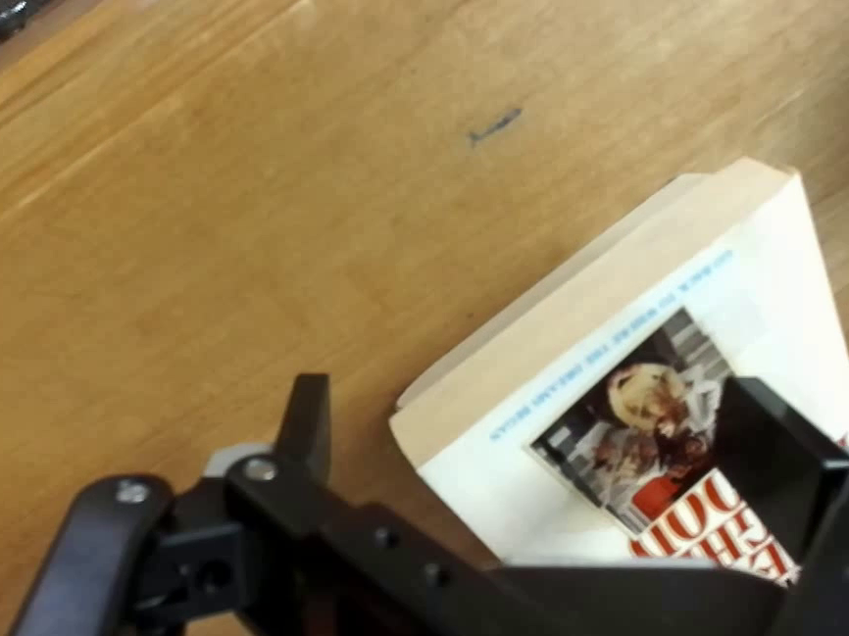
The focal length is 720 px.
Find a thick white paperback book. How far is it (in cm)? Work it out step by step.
Location: (481, 491)
Edges: (500, 558), (832, 298)
Apparent span = sqrt((832 - 500)^2 + (558 - 298)^2) = 422 px
Real span: about 10.3 cm
Depth = focal length * real span / apparent span = 720 * 10.3 / 422 = 17.6 cm
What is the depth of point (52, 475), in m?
0.184
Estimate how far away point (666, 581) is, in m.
0.093
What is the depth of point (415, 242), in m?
0.185
